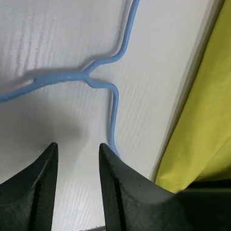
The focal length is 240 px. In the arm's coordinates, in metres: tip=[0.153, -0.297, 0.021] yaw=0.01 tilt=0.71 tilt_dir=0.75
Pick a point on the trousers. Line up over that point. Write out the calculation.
Trousers: pixel (229, 108)
Going straight down, the gripper lands at: (69, 145)
Offset right in the image ≈ 0.126 m
Offset up in the image ≈ 0.011 m
Image right, in the arm's axes = (cos(yaw), sin(yaw)) = (cos(0.01), sin(0.01)) = (1.000, 0.010)
Image up, in the arm's axes = (-sin(yaw), cos(yaw)) = (-0.010, 1.000)
Move = offset right * image right + offset up * image up = 0.126 * (1.000, 0.010) + 0.011 * (-0.010, 1.000) = (0.126, 0.012) m
Goal = tip + move = (0.153, -0.297) + (0.126, 0.012) = (0.279, -0.285) m
Distance to move = sqrt(0.126^2 + 0.012^2) = 0.127 m
Lined up already (within 0.02 m)? 0.127 >= 0.02, so no
